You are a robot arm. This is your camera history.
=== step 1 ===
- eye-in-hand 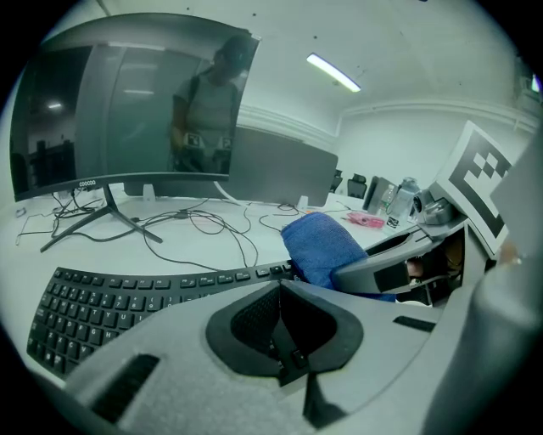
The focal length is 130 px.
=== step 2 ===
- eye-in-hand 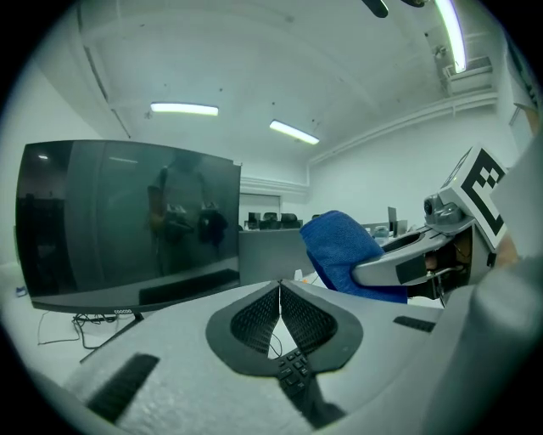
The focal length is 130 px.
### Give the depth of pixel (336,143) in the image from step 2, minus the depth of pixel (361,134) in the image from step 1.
60.1 centimetres.

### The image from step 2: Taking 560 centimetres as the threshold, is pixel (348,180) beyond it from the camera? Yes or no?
No.

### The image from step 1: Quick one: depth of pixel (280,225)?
35.4 centimetres.

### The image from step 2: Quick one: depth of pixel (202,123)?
241.4 centimetres.

